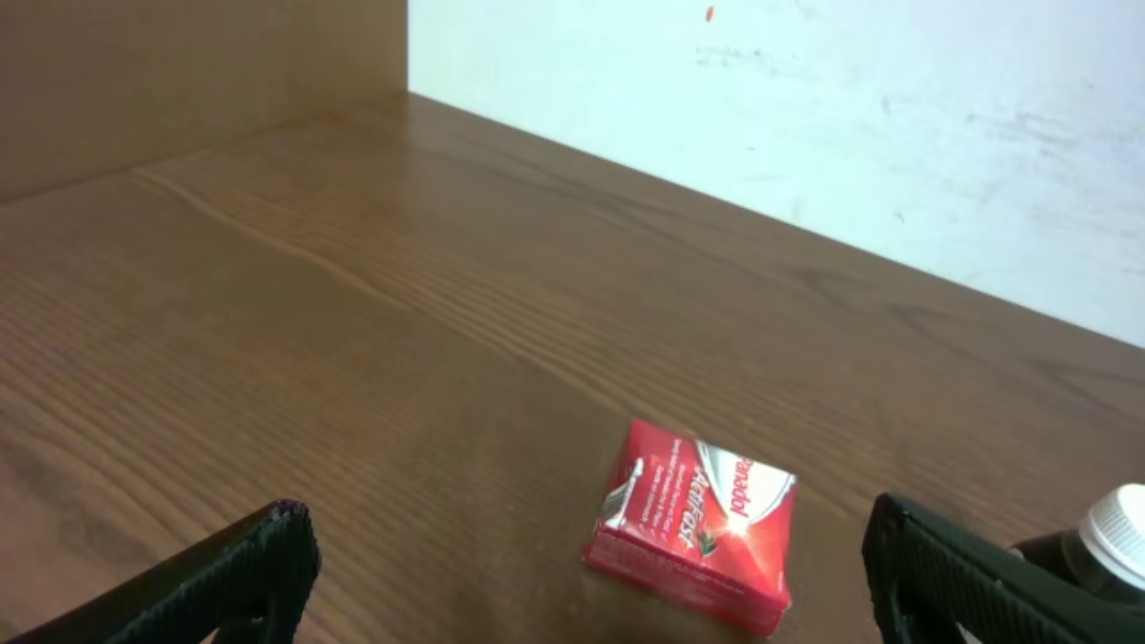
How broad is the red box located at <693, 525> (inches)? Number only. 3.1
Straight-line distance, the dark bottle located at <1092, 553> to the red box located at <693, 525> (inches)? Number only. 5.3
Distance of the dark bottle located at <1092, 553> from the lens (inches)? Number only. 7.6
